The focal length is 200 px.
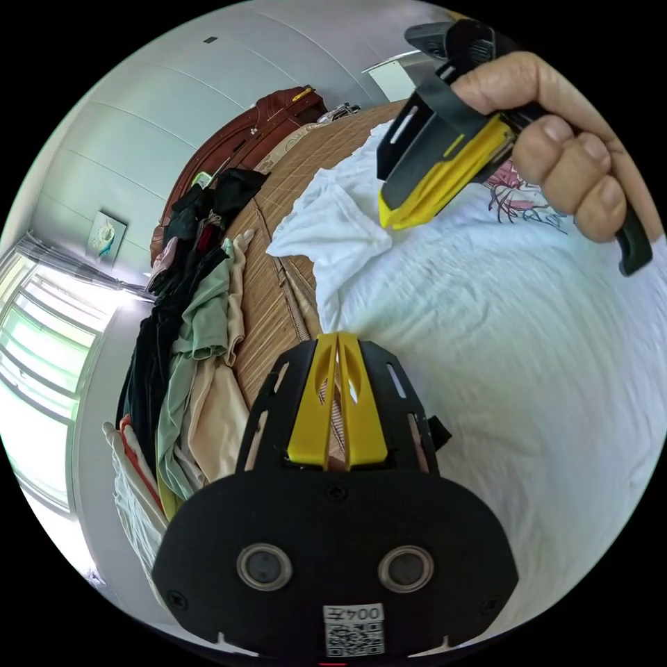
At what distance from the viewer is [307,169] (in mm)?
590

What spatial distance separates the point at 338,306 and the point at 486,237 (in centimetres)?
17.7

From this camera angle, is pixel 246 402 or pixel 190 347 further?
pixel 190 347

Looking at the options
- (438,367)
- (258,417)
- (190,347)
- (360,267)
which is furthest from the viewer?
(190,347)

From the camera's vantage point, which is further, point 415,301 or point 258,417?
point 415,301

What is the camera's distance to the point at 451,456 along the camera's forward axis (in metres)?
0.111

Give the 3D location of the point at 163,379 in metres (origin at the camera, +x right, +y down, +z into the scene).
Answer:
(-0.359, 0.080, 0.311)

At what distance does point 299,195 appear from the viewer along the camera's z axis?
488 mm

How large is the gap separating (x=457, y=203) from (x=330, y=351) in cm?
22.8

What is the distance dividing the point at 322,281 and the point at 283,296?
106 millimetres

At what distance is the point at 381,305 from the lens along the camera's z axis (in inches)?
7.54

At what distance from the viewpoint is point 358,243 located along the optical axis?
9.03 inches

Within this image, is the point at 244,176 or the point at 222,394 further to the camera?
the point at 244,176

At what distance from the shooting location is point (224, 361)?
0.377 meters

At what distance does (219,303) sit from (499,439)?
538 millimetres

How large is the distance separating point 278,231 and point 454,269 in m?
0.357

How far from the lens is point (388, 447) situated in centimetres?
6.3

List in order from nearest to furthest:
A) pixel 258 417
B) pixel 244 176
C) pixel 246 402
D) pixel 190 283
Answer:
pixel 258 417, pixel 246 402, pixel 190 283, pixel 244 176

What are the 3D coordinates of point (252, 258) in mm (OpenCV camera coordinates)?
(-237, -237, 503)

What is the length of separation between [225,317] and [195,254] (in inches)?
41.50

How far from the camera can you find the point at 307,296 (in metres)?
0.280

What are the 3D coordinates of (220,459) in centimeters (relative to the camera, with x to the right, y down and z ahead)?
(-18.6, 19.1, 25.2)

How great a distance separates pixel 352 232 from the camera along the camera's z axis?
24.1cm
